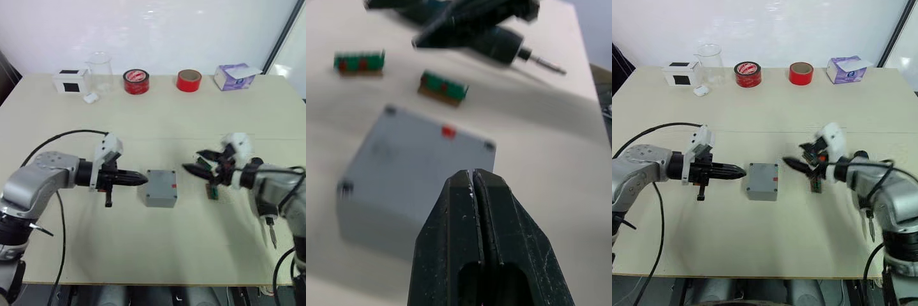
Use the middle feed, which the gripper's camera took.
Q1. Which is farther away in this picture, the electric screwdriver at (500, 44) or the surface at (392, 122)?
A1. electric screwdriver at (500, 44)

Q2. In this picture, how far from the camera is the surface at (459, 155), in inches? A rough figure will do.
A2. 6

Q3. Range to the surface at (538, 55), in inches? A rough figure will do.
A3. 14

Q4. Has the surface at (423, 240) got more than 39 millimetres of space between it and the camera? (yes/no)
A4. Yes.

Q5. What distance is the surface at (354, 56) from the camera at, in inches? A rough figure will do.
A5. 9

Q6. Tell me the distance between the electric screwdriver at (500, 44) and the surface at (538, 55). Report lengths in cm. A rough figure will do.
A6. 7

